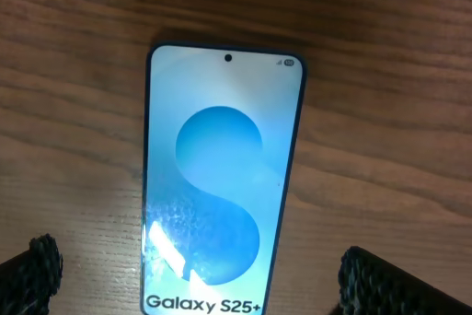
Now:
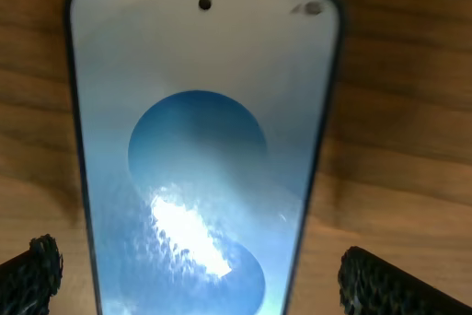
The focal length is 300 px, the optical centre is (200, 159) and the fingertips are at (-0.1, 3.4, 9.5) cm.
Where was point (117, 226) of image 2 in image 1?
[163, 193]
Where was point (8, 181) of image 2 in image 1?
[92, 162]
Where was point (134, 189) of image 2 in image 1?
[177, 169]
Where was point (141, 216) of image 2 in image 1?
[179, 188]
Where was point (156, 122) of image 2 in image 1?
[195, 125]
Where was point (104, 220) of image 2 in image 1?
[155, 189]
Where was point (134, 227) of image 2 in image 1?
[174, 194]
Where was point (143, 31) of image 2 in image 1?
[192, 71]
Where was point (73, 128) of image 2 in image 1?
[143, 128]
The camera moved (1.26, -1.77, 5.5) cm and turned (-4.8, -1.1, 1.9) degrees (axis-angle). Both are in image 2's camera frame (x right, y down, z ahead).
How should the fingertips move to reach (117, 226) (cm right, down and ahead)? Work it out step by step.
In image 1: (163, 193)
Lens distortion: small
Without the rotation = (163, 193) rotated by (4.8, 1.1, -1.9) degrees = (170, 169)
Parallax in y = 169 - 226 = -57 px
Pixels from centre = 169 - 159 = 10 px
Depth = (focal length * move down - pixels from centre * move ahead) / parallax = (300 * (-1.77) - 10 * 5.5) / (-57) = (-531 - 55) / (-57) = -586 / (-57) = 10.3 cm
Right of the camera = (x - centre x) * depth / focal length = (117 - 200) * 10.3 / 300 = -2.8 cm
Down from the camera = (y - centre y) * depth / focal length = (226 - 159) * 10.3 / 300 = 2.3 cm
From the fingertips = (right, down, depth) - fingertips = (-2.8, 2.3, 10.3) - (-0.1, 3.4, 9.5) = (-2.7, -1.1, 0.8) cm
Between the fingers? maybe
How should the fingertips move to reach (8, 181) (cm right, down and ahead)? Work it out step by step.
In image 1: (92, 162)
Lens distortion: small
Without the rotation = (92, 162) rotated by (4.8, 1.1, -1.9) degrees = (98, 140)
Parallax in x = 98 - 8 = 90 px
Pixels from centre = 98 - 200 = -102 px
Depth = (focal length * move right - pixels from centre * move ahead) / parallax = (300 * 1.26 - (-102) * 5.5) / 90 = (378 - (-561)) / 90 = 939 / 90 = 10.4 cm
Right of the camera = (x - centre x) * depth / focal length = (8 - 200) * 10.4 / 300 = -6.7 cm
Down from the camera = (y - centre y) * depth / focal length = (181 - 159) * 10.4 / 300 = 0.8 cm
From the fingertips = (right, down, depth) - fingertips = (-6.7, 0.8, 10.4) - (-0.1, 3.4, 9.5) = (-6.6, -2.6, 0.9) cm
Between the fingers? no
